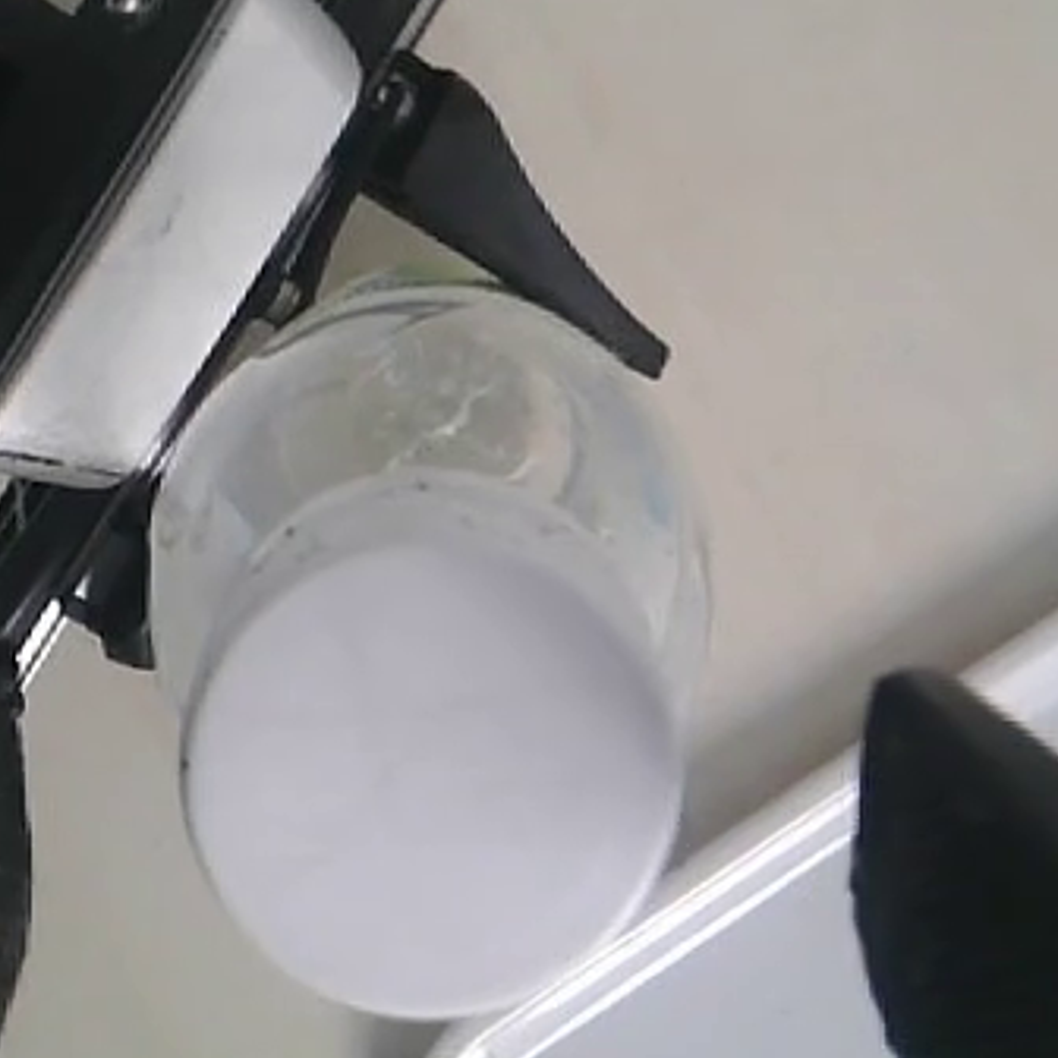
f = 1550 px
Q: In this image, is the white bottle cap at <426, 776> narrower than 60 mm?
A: Yes
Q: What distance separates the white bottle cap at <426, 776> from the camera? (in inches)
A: 4.5 in
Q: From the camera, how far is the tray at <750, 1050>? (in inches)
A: 13.2 in
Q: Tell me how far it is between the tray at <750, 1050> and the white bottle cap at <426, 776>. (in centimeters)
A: 25.8 cm
